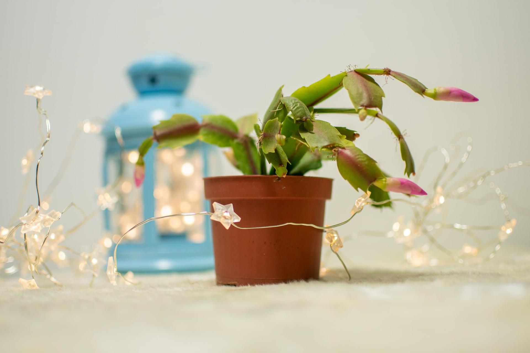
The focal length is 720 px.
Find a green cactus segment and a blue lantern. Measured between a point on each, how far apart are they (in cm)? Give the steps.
Green cactus segment: at (402, 145), depth: about 44.1 cm
Blue lantern: at (159, 175), depth: about 64.3 cm
Gap in the image plane: about 17.9 cm
Depth gap = 64.3 - 44.1 = 20.2 cm
Straight-line distance = sqrt(gap in the image plane^2 + depth gap^2) = sqrt(17.9^2 + 20.2^2) = 27.0 cm
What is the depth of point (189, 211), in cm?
64.5
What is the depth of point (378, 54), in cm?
81.2
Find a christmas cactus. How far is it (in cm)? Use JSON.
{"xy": [304, 134], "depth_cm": 42.6}
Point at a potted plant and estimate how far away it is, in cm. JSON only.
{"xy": [286, 171], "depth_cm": 44.0}
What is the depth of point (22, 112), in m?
0.836
